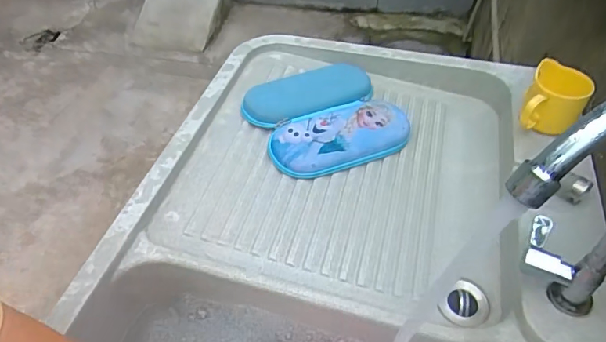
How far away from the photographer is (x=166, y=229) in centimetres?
56.4

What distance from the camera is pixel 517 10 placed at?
1349 millimetres

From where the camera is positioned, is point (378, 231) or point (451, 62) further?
point (451, 62)

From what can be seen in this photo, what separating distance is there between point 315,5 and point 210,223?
1935mm

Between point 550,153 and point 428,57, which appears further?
point 428,57

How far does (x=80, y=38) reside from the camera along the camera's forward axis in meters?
2.08

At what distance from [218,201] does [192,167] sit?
7.5 centimetres

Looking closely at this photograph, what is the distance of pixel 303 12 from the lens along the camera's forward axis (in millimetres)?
2306

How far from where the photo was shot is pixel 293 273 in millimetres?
546

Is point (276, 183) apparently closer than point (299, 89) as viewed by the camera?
Yes

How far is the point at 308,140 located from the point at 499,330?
1.117ft

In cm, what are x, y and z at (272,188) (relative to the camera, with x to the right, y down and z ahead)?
(-4.1, 2.4, 63.0)

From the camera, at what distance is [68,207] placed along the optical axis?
4.978 ft

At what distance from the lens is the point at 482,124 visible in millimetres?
740

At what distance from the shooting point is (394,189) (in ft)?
2.15

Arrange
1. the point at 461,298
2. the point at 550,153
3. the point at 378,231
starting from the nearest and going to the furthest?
1. the point at 550,153
2. the point at 461,298
3. the point at 378,231

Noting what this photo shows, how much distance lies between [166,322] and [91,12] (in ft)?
6.70

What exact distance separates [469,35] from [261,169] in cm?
183.1

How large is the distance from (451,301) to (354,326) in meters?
0.12

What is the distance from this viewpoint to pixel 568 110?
0.63 metres

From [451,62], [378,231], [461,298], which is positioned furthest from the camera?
[451,62]

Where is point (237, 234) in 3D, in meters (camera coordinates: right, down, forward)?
(-0.082, 0.079, 0.573)

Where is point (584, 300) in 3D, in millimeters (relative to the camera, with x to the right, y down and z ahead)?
(280, 128, 454)
